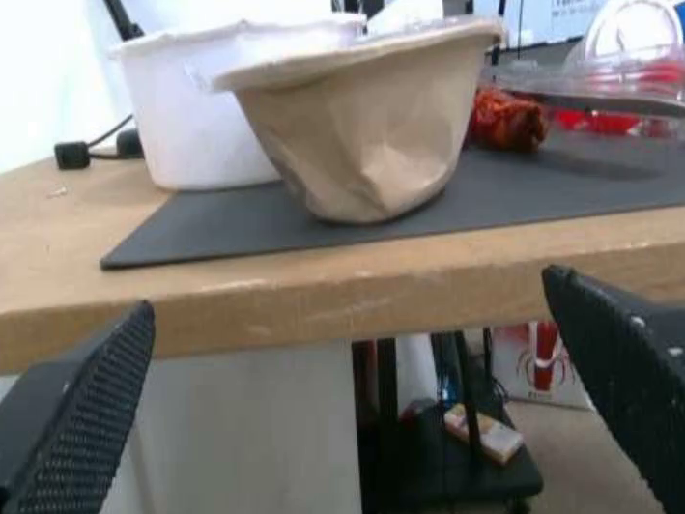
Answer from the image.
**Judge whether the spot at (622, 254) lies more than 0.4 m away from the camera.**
no

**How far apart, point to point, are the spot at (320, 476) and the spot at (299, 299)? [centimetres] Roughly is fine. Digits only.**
85

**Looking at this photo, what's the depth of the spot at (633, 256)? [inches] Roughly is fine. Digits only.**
8

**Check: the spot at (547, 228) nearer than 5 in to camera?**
no

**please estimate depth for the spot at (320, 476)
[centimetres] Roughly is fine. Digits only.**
97

